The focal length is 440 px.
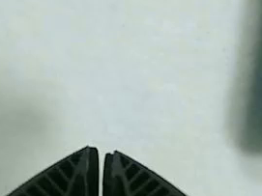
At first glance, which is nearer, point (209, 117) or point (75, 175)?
point (75, 175)

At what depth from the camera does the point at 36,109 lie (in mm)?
152

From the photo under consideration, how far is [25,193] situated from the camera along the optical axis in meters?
0.10

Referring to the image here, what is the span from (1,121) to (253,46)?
0.10 meters

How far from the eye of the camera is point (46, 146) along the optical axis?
6.21 inches

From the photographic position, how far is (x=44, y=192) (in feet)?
0.34

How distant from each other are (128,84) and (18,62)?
0.129 ft

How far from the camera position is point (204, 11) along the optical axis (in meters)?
0.15

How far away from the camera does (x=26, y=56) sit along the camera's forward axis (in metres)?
0.14

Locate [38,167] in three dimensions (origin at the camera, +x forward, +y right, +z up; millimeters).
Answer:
(159, -34, -26)

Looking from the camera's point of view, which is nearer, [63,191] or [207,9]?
[63,191]

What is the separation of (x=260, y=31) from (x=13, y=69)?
8.9 centimetres

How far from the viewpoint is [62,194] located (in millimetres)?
106

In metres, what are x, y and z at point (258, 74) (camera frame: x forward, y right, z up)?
(0.168, 0.048, 0.009)

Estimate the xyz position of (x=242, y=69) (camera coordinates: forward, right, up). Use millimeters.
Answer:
(166, 41, 10)

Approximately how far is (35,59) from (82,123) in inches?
1.14

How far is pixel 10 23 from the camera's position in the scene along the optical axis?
0.460 ft

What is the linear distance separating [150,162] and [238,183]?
4.0cm

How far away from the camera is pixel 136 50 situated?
153 mm

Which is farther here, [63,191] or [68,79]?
[68,79]
